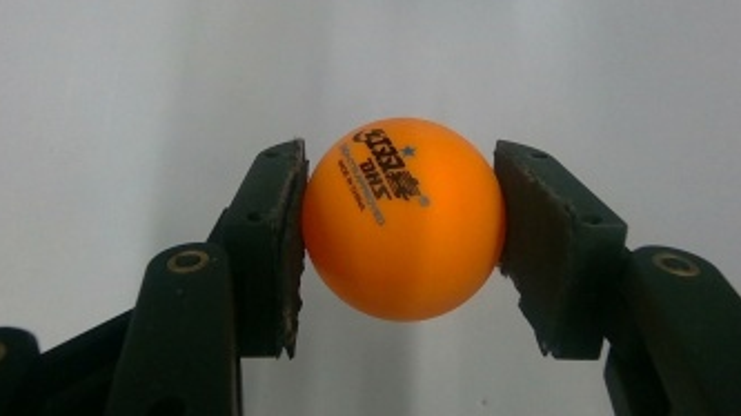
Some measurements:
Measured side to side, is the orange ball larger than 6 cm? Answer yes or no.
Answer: No
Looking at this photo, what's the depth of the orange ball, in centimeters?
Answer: 7.5 cm from the camera.
